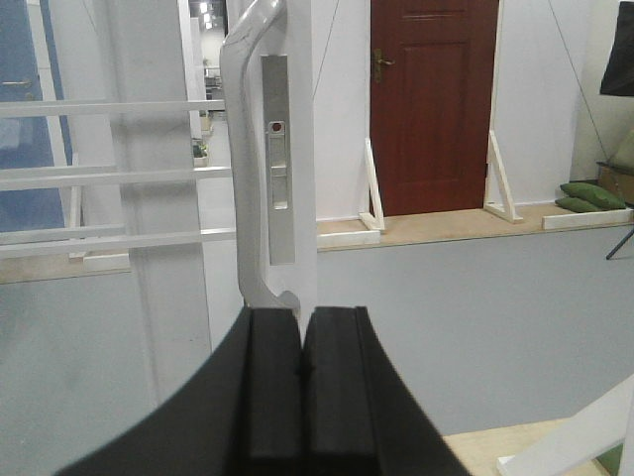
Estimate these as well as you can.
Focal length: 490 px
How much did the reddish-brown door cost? The photo can't tell me what the door cost.
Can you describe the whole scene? The view looks across a grey surface toward white panels and a dark reddish-brown door held up by white angled braces on a wooden base. A white upright post with a long handle-like piece and horizontal white bars stands on the left, with a blue panel behind it. Some green items lie at the far right, and the dark gripper fingers are at the bottom centre.
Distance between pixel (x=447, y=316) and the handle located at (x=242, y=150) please 1.774 m
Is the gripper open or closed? It looks closed.
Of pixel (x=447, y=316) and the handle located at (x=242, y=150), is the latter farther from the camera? No
